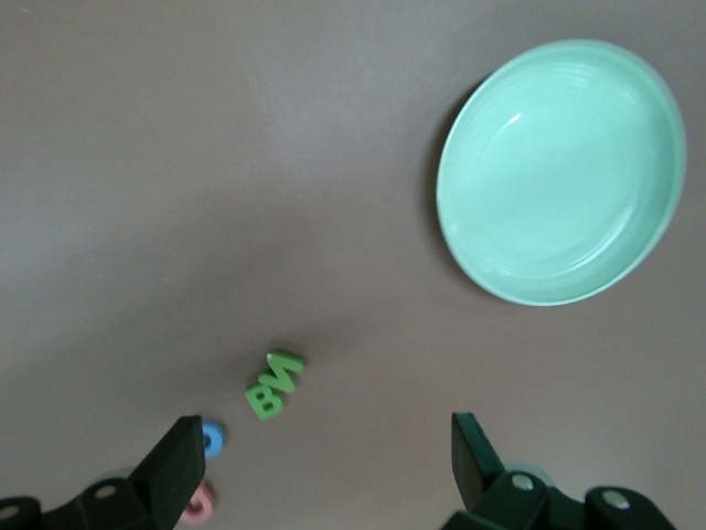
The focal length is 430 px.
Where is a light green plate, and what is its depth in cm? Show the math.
Pixel: (560, 172)
Edge pixels: (463, 271), (659, 75)
Size in the image = sqrt((659 - 463)**2 + (271 - 75)**2) = 277 px
True size ~ 20.4 cm
Distance = focal length * true size / size in the image = 430 * 20.4 / 277 = 31.7 cm
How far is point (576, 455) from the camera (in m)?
0.422
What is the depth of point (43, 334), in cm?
33.5
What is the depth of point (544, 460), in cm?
41.9
